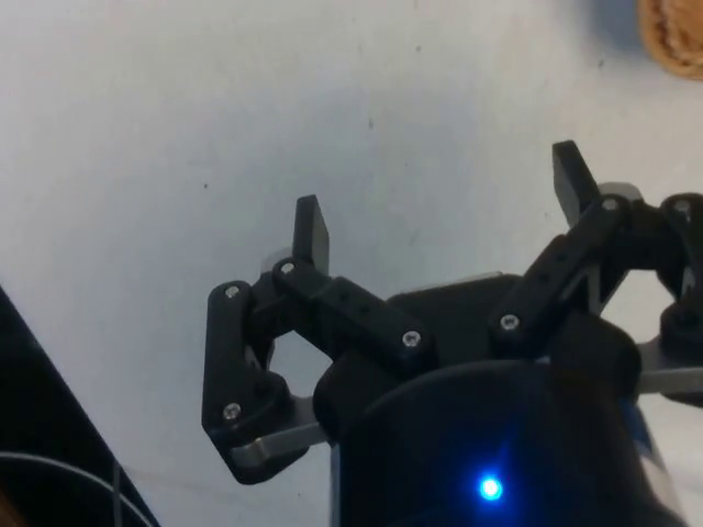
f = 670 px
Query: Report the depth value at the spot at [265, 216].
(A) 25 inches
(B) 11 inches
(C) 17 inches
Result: (C) 17 inches
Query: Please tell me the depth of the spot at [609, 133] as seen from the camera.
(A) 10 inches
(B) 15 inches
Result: (B) 15 inches
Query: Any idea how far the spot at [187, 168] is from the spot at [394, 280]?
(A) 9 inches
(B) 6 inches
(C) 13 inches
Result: (B) 6 inches
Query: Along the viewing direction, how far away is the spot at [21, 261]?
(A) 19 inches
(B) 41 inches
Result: (A) 19 inches
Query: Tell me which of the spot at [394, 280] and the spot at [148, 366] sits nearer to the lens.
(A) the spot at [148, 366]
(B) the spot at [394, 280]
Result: (B) the spot at [394, 280]
